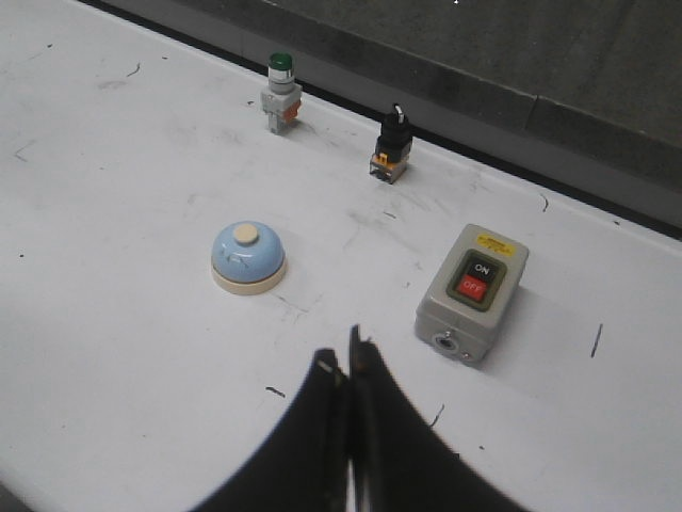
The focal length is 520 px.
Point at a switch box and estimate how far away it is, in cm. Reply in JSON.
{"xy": [463, 306], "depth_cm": 37.6}
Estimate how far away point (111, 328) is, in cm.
39.9
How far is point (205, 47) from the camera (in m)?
0.692
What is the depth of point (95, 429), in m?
0.346
